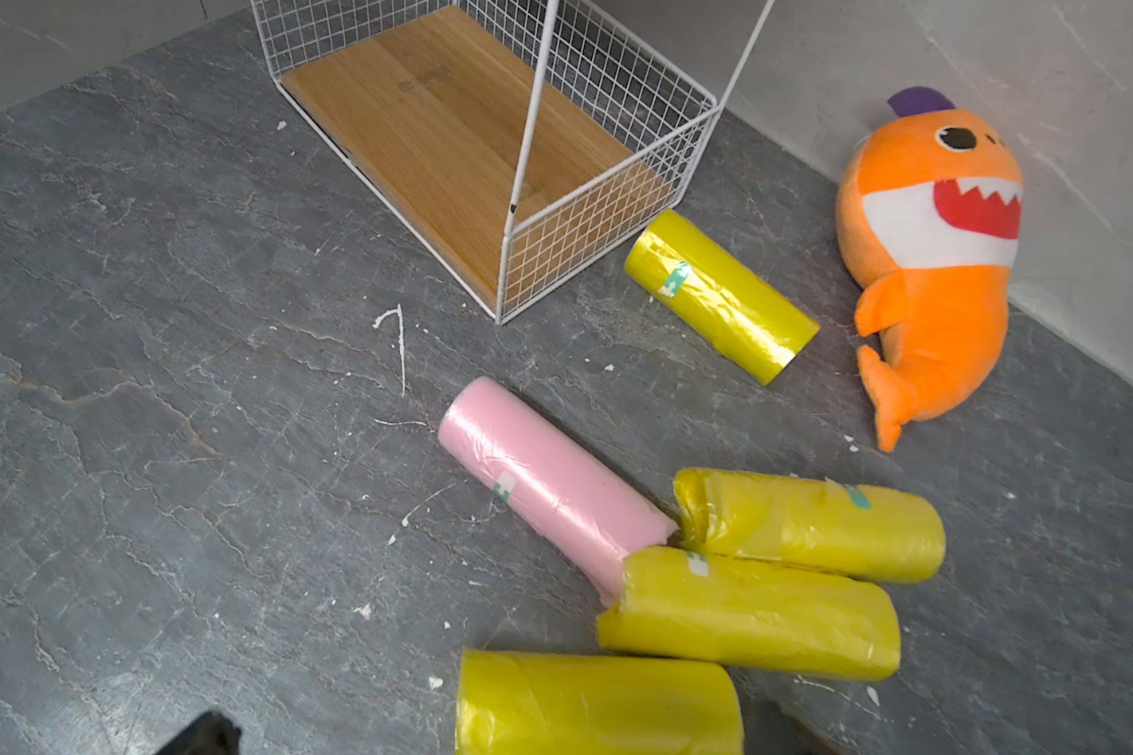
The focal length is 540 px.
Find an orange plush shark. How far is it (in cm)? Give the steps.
Pixel: (929, 201)
Edge pixels: (929, 88), (929, 419)
Apparent span = 419 − 88 = 331 px
True span ≈ 21.8 cm
Distance from the camera = focal length × true span ÷ apparent span = 540 × 21.8 ÷ 331 = 35.6 cm
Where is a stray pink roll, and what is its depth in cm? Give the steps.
Pixel: (542, 474)
Edge pixels: (453, 402), (629, 554)
Apparent span = √((629 − 453)² + (554 − 402)²) = 233 px
True span ≈ 12.3 cm
Distance from the camera = focal length × true span ÷ apparent span = 540 × 12.3 ÷ 233 = 28.5 cm
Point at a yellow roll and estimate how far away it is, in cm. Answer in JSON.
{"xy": [558, 716], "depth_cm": 24.0}
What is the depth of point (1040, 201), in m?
0.41
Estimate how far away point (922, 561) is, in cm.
29.0
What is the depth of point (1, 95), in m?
0.48
